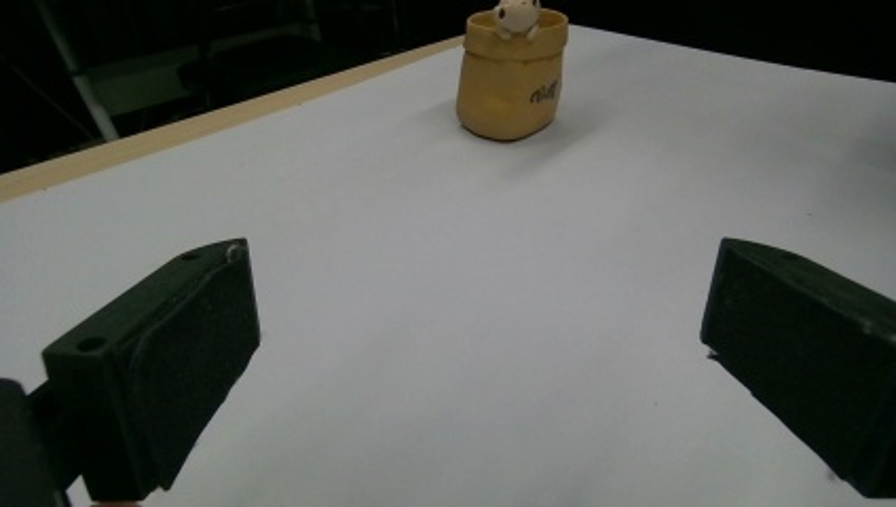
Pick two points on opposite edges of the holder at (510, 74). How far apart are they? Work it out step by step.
True size ≈ 7.5 cm
Edges: (461, 63), (561, 76)
Size in pixels = √((561 - 461)² + (76 - 63)²) = 101 px
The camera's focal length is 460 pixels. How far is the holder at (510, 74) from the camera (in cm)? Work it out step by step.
Distance from the camera = focal length · true size / size in pixels = 460 · 7.5 / 101 = 34.2 cm
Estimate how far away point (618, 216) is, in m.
0.28
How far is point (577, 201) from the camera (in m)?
0.29
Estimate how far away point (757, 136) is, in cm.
35.0
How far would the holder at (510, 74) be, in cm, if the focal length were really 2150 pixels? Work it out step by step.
Distance from the camera = focal length · true size / size in pixels = 2150 · 7.5 / 101 = 159.7 cm
